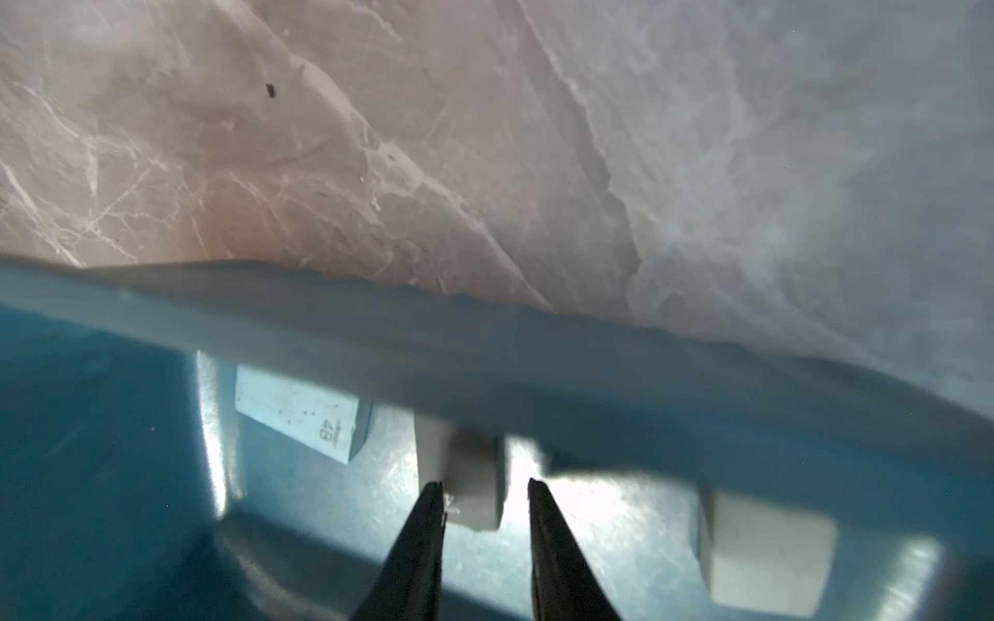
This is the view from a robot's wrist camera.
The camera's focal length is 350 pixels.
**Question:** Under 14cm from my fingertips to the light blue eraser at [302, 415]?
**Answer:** yes

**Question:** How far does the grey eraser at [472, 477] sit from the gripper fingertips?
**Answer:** 0.7cm

